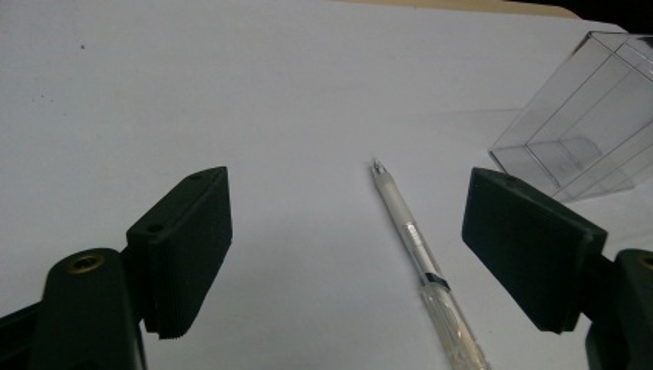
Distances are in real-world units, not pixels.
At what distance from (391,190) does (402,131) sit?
0.230 ft

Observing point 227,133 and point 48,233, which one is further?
point 227,133

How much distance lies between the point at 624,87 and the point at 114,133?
31.1cm

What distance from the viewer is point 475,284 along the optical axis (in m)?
0.195

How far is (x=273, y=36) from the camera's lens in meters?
0.310

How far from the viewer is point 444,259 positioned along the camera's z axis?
0.658 feet

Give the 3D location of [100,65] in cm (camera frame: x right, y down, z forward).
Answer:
(-16.4, -8.7, 24.1)

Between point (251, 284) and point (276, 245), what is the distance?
25 mm

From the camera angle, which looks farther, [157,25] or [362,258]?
[157,25]

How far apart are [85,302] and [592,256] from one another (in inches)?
3.88

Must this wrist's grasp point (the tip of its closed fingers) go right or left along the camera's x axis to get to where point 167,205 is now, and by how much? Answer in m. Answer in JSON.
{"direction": "left", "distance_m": 0.047}

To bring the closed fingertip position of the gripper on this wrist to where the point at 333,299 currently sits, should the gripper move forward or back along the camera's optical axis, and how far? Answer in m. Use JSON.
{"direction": "forward", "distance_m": 0.060}

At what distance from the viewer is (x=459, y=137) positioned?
276 millimetres

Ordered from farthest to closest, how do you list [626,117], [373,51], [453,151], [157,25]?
[373,51]
[157,25]
[453,151]
[626,117]

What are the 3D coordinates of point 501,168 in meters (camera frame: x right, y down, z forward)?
(0.138, -0.013, 0.264)

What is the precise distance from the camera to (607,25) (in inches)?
20.84

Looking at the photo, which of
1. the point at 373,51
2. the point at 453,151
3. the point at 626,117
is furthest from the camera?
the point at 373,51

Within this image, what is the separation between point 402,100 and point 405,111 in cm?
1.5

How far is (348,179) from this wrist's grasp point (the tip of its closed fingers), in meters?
0.111

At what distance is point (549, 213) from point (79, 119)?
0.814ft

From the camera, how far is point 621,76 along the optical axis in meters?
0.198

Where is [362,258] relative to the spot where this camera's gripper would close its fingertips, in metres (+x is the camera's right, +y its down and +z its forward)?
(0.010, 0.039, 0.078)

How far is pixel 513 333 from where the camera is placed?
0.181m

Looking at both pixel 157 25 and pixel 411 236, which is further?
pixel 157 25

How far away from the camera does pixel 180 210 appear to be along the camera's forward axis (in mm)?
76

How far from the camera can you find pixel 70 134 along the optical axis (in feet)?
0.652

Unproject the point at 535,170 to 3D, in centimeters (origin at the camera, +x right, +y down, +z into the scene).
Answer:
(16.9, -1.2, 26.9)
